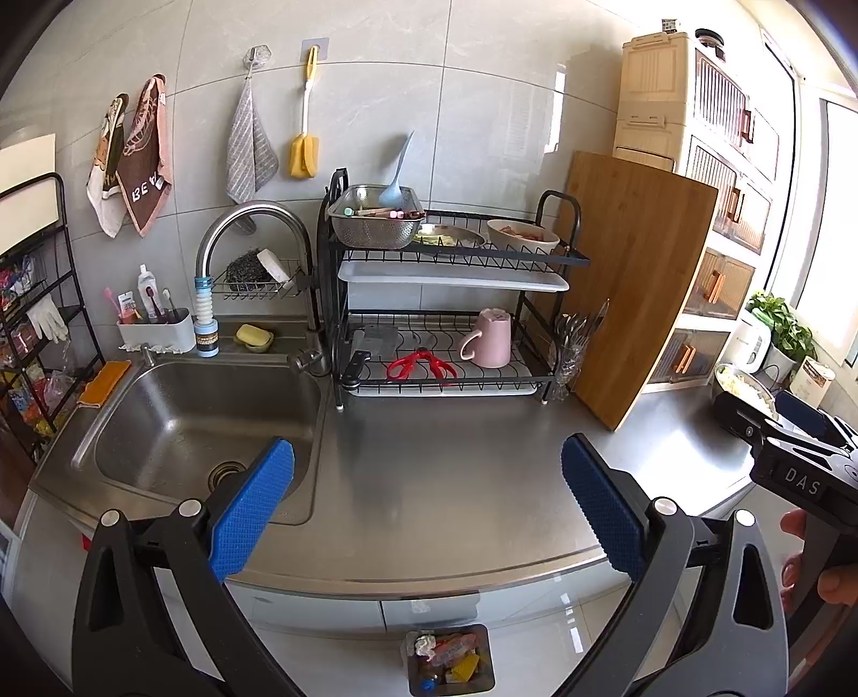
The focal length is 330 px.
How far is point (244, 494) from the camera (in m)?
0.073
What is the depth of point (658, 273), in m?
0.466
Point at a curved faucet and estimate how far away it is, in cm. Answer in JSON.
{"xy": [254, 206], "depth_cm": 43.4}
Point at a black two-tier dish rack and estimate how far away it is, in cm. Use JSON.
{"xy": [439, 330], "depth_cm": 77.2}
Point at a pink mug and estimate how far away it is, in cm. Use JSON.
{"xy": [493, 330], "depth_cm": 63.4}
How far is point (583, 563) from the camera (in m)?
0.358
